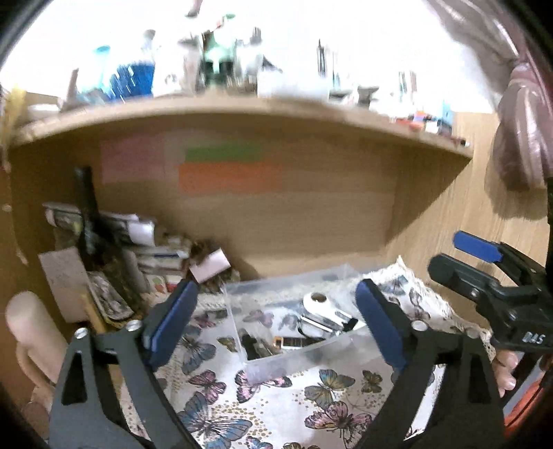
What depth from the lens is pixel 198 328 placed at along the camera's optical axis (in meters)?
0.31

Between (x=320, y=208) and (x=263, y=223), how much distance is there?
0.13 meters

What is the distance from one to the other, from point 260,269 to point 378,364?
0.33 meters

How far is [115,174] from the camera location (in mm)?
324

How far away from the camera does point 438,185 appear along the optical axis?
1.187 ft

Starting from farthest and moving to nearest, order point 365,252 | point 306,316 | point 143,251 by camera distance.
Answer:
1. point 365,252
2. point 306,316
3. point 143,251

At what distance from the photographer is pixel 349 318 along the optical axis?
341mm

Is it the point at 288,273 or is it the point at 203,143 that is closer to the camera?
the point at 203,143

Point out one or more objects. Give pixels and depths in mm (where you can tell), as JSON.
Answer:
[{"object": "small box", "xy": [145, 258], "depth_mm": 284}, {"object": "butterfly-print cloth", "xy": [276, 408]}, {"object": "clear plastic box", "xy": [262, 362]}, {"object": "cluttered wooden shelf", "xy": [242, 107], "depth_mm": 167}]

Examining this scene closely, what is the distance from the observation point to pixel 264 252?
47.0 cm

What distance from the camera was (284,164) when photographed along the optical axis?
1.355ft

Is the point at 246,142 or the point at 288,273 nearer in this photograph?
the point at 246,142

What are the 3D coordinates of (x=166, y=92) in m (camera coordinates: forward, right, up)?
(0.168, -0.114, 0.135)

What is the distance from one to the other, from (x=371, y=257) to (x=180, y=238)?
0.50 meters

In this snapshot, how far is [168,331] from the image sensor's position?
2.78 inches

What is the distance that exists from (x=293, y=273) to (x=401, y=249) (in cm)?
28.8

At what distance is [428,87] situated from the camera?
0.34 m

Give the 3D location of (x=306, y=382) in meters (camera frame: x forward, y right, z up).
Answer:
(0.237, 0.042, -0.228)
